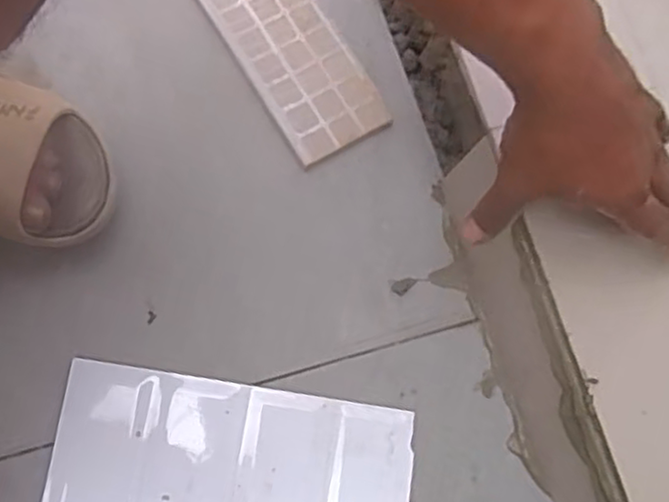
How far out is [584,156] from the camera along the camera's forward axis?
1.284 feet

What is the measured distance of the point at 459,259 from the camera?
54.9 cm

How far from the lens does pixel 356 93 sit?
0.57m

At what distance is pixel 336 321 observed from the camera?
523mm

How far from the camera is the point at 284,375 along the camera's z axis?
1.642ft

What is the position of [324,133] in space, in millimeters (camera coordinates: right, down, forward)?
(-9, -90, 561)

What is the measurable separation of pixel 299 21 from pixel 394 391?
301 mm

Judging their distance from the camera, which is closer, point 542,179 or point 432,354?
point 542,179

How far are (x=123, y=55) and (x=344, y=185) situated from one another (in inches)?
8.04

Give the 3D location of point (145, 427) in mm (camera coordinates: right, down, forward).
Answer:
(-132, 123, 471)

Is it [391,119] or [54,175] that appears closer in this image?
[54,175]

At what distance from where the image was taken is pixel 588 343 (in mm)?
453

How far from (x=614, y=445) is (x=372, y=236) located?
0.22m

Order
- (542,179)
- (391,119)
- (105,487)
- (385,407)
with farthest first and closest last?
(391,119) > (385,407) > (105,487) > (542,179)

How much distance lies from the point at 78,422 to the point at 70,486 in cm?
4.4

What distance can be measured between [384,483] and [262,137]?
0.904ft

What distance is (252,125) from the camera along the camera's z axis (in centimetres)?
55.8

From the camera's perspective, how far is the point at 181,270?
0.52 metres

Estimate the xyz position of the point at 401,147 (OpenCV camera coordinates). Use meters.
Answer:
(0.051, -0.080, 0.573)

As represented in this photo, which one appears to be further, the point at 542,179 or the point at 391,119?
the point at 391,119

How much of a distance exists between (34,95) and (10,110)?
25 millimetres

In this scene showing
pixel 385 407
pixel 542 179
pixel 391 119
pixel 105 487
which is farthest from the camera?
pixel 391 119

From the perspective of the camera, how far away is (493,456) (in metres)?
0.51
